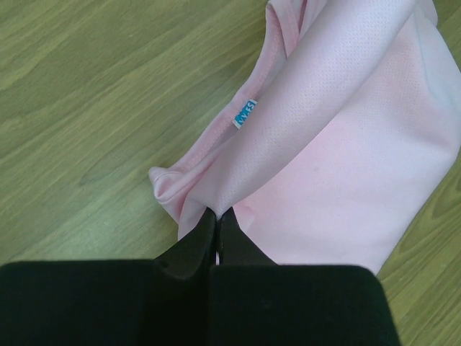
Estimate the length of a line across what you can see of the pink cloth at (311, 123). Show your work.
Actual size ~ 15.8 cm
Edge pixels: (248, 79), (424, 203)
Size in pixels = sqrt((424 - 248)**2 + (203 - 79)**2) = 215 px
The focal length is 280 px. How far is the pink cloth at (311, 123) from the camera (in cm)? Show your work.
Distance from the camera = focal length * actual size / size in pixels = 280 * 15.8 / 215 = 20.6 cm
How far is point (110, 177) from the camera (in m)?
0.199
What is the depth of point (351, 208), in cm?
19.5
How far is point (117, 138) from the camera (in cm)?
20.0
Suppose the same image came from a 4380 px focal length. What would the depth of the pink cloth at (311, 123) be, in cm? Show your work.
Distance from the camera = focal length * actual size / size in pixels = 4380 * 15.8 / 215 = 321.9 cm
